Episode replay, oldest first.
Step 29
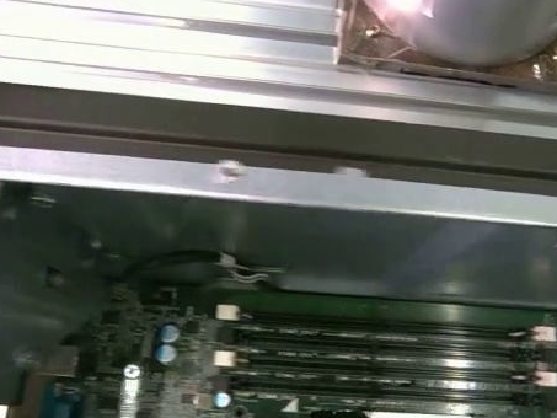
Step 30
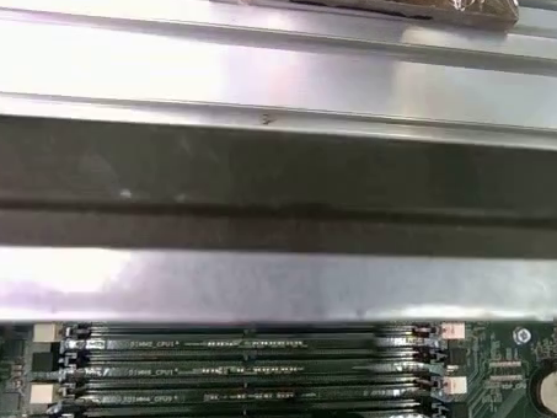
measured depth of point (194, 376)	18.3 cm
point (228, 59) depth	24.1 cm
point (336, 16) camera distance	25.1 cm
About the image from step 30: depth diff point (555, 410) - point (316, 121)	-4.9 cm
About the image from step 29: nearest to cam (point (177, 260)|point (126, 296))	point (177, 260)
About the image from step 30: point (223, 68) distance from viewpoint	23.9 cm
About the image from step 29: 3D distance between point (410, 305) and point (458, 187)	15.2 cm
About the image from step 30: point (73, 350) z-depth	17.4 cm
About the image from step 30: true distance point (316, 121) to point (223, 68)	5.1 cm
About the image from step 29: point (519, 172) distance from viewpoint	9.4 cm
